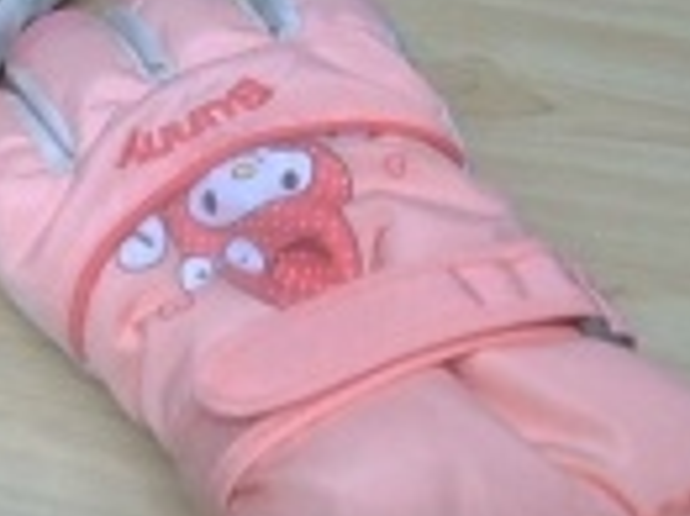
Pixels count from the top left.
Query: Roughly how much farther back than the pink ski glove at (371, 339) is pixel (197, 239)?
Result: 3.5 centimeters
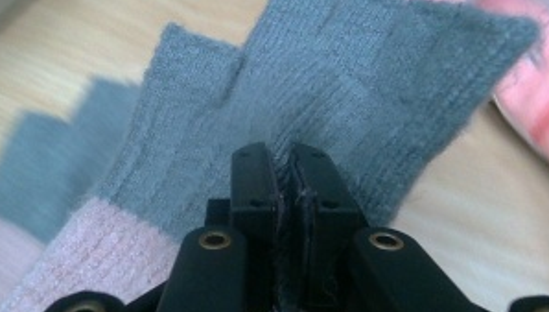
Query: Roughly how much farther back than the grey knit glove at (363, 89) is pixel (546, 132)?
Result: 8.2 centimeters
